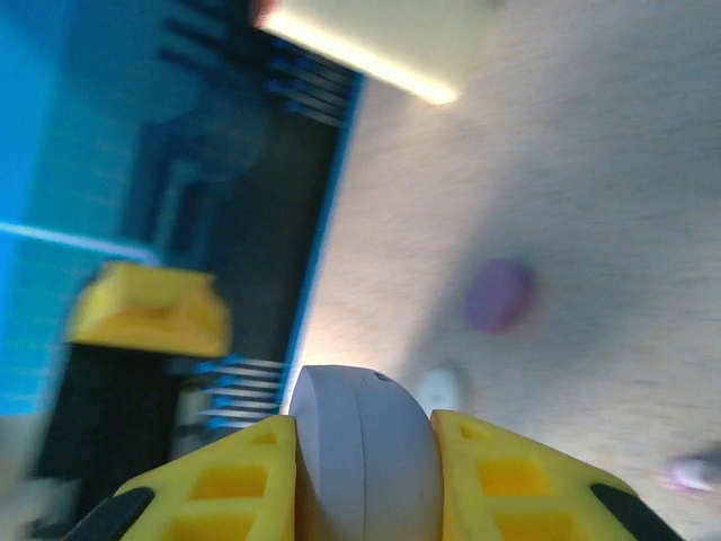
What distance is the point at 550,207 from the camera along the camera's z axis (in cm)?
31.7

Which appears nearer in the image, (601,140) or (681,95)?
(681,95)

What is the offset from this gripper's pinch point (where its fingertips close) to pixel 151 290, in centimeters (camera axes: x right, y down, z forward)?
(-7.2, -3.0, 5.4)

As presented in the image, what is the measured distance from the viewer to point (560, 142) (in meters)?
0.32

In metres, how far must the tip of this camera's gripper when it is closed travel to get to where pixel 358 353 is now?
0.44

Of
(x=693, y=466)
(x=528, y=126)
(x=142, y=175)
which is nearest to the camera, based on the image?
(x=693, y=466)

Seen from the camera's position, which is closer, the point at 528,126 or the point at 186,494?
the point at 186,494

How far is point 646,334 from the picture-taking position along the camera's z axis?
0.784 ft

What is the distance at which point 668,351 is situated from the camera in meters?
0.23

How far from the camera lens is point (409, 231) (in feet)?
1.58

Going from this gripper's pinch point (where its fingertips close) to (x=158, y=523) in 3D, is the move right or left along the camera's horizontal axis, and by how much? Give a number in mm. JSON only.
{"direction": "left", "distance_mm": 28}

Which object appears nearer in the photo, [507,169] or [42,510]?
[42,510]

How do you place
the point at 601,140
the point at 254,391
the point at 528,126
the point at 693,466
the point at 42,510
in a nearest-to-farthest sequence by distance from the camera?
the point at 42,510 → the point at 693,466 → the point at 601,140 → the point at 528,126 → the point at 254,391

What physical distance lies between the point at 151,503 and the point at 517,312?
29.0 cm

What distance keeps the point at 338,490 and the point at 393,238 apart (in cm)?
45.0

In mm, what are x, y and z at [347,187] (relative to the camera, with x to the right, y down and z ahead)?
(-22, -133, 674)

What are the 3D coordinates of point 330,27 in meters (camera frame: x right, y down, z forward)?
(-0.028, -0.217, 0.384)

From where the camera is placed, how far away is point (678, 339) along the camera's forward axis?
0.22m

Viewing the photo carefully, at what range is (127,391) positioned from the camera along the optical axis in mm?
170

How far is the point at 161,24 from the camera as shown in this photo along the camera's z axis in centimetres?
63.3

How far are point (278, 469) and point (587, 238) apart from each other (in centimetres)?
27.4

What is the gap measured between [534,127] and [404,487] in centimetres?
34.1

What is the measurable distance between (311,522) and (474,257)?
0.33 metres

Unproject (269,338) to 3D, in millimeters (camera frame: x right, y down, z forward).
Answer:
(-159, 109, 758)

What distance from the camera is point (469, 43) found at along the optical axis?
0.43 metres

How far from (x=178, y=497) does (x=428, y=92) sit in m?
0.47

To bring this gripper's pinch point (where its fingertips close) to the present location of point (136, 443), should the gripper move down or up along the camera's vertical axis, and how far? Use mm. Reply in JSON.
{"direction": "down", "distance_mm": 32}
